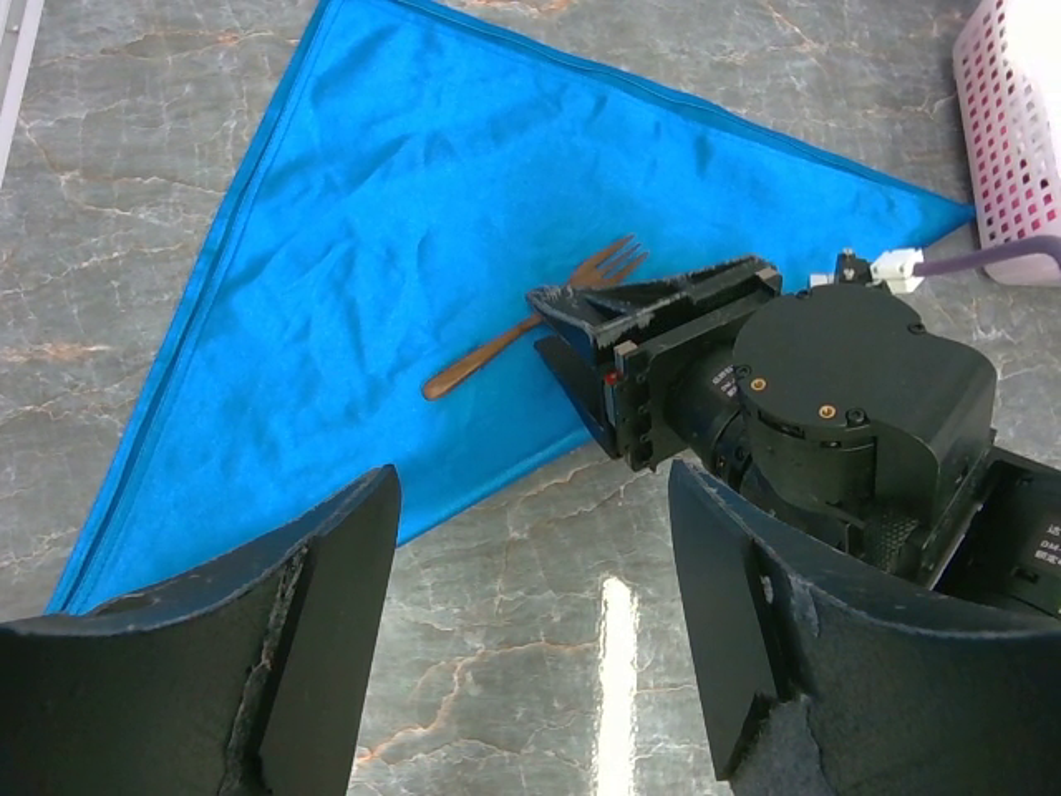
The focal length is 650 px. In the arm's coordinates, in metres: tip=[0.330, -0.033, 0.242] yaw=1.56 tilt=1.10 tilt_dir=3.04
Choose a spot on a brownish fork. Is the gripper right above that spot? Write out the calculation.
Brownish fork: pixel (614, 264)
Where the gripper would land: (468, 518)
Offset right in the picture ≈ 0.088 m
Offset up in the picture ≈ 0.156 m
Picture right, in the arm's axes = (cos(yaw), sin(yaw)) = (cos(1.56), sin(1.56)) = (0.011, 1.000)
Picture up, in the arm's axes = (-sin(yaw), cos(yaw)) = (-1.000, 0.011)
Move = offset right × picture right + offset up × picture up = 0.088 × (0.011, 1.000) + 0.156 × (-1.000, 0.011) = (-0.155, 0.090) m
Target = tip + move = (0.330, -0.033) + (-0.155, 0.090) = (0.175, 0.057) m
Distance to move = √((-0.155)² + 0.090²) = 0.179 m
Lined up (within 0.02 m)? 0.179 ≥ 0.02, so no
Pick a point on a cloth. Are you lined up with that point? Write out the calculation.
Cloth: pixel (440, 161)
Where the gripper would land: (468, 518)
Offset right in the picture ≈ -0.021 m
Offset up in the picture ≈ 0.215 m
Picture right, in the arm's axes = (cos(yaw), sin(yaw)) = (cos(1.56), sin(1.56)) = (0.011, 1.000)
Picture up, in the arm's axes = (-sin(yaw), cos(yaw)) = (-1.000, 0.011)
Move = offset right × picture right + offset up × picture up = -0.021 × (0.011, 1.000) + 0.215 × (-1.000, 0.011) = (-0.215, -0.019) m
Target = tip + move = (0.330, -0.033) + (-0.215, -0.019) = (0.115, -0.052) m
Distance to move = √((-0.215)² + (-0.019)²) = 0.216 m
Lined up (within 0.02 m)? 0.216 ≥ 0.02, so no
